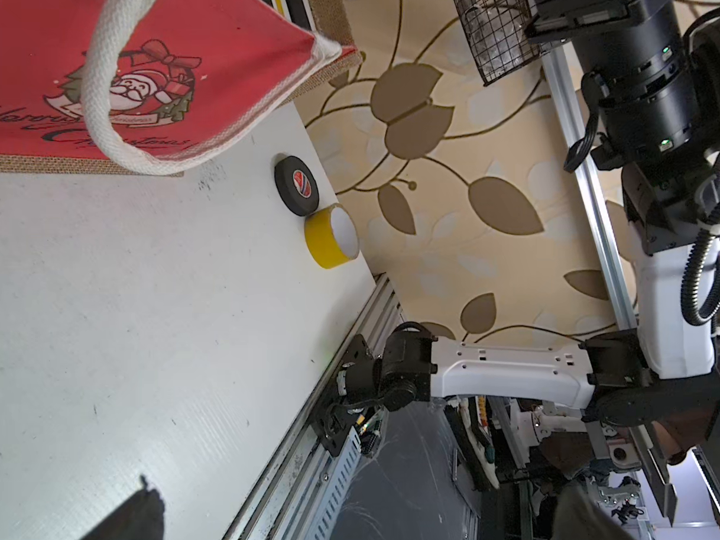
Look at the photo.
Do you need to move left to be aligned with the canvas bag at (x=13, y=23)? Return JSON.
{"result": true}

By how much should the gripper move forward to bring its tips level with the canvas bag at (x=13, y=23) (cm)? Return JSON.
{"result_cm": 16.4}

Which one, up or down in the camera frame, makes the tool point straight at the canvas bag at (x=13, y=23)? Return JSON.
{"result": "up"}

